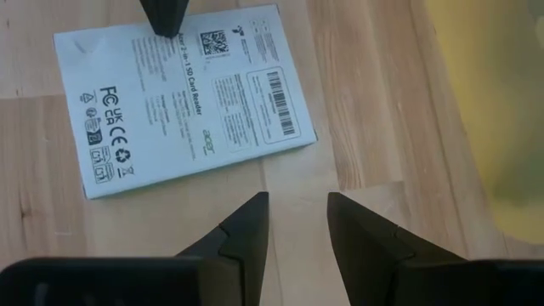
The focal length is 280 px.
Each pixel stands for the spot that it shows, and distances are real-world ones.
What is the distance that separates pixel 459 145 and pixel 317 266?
12.7 cm

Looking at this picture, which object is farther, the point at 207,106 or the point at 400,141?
the point at 400,141

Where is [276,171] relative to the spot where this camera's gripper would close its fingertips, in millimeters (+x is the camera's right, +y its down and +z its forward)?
(-9, -9, 52)

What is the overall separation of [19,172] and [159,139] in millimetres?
72

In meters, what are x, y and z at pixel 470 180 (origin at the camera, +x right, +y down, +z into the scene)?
(0.133, 0.017, 0.184)

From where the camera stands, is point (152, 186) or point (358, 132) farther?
point (358, 132)

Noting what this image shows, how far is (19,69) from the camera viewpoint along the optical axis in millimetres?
143

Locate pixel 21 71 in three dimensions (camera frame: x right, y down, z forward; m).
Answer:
(-0.132, -0.044, 0.143)

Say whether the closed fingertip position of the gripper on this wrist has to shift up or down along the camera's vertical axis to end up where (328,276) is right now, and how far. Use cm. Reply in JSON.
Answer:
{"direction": "down", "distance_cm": 5.1}

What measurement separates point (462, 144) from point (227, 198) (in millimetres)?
162

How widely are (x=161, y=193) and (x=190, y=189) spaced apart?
1.6 cm

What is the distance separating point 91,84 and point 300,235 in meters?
0.135

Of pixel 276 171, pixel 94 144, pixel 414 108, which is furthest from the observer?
pixel 414 108

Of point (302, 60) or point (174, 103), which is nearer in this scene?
point (174, 103)

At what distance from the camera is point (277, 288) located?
15.2 centimetres

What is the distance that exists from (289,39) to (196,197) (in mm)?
112

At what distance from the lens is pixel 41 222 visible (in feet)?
0.444

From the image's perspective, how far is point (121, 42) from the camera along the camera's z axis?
0.463 feet

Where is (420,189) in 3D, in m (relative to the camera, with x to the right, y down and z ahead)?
(0.094, 0.022, 0.176)

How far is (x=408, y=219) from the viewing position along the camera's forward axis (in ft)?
0.564

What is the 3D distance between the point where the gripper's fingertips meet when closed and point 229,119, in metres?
0.061

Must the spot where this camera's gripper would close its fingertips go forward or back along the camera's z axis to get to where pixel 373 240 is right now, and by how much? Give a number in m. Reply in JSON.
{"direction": "back", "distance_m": 0.041}

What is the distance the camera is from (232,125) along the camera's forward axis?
14.4cm

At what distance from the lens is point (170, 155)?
0.448 feet

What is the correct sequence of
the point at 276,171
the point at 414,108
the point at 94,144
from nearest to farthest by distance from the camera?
1. the point at 94,144
2. the point at 276,171
3. the point at 414,108

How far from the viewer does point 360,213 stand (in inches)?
3.33

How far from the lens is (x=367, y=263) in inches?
2.83
